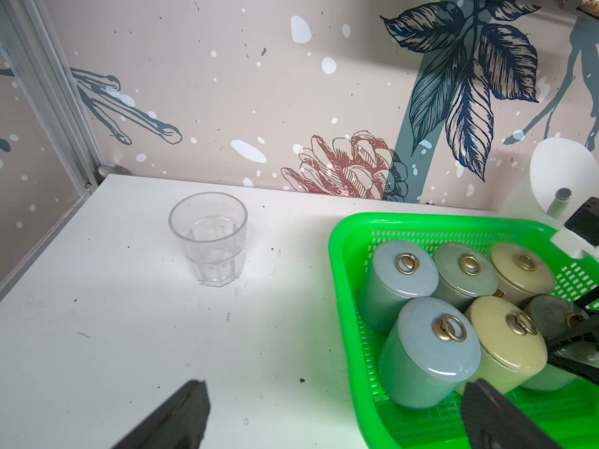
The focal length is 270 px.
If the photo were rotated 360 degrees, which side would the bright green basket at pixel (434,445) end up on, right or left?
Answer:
right
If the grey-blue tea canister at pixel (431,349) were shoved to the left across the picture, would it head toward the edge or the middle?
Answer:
the middle
